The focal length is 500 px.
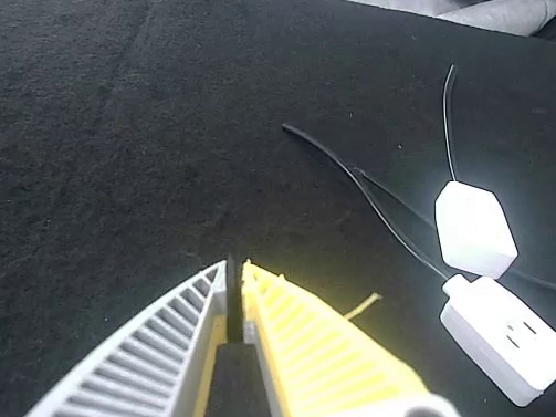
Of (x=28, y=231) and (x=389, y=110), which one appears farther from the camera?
(x=389, y=110)

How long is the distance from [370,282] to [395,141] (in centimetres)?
10.3

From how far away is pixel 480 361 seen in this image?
8.31 inches

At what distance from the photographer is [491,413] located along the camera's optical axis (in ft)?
0.670

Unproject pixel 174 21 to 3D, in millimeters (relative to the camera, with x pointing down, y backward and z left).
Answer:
(-126, -336, 70)

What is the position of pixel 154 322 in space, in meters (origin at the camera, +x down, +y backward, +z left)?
(0.024, -0.109, 0.026)

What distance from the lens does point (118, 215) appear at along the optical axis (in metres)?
0.232

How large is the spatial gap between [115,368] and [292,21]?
0.318 m

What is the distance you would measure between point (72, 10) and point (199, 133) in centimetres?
13.5

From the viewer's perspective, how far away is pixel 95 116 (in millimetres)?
268

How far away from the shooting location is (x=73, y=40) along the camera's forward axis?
1.000 feet

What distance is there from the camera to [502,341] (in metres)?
0.204

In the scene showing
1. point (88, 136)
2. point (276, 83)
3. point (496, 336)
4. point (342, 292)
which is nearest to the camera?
point (496, 336)

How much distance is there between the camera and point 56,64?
289 millimetres

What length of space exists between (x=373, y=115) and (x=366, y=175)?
0.179 feet

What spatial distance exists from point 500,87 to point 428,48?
0.197ft

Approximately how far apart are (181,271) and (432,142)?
17.4 cm

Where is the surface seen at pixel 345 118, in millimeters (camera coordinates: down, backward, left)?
(-55, -303, -41)

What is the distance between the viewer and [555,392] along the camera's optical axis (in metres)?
0.215

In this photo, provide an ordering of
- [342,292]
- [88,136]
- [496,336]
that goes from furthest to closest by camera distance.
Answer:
[88,136], [342,292], [496,336]

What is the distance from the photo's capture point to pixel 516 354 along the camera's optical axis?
0.657ft

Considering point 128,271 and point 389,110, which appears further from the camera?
point 389,110
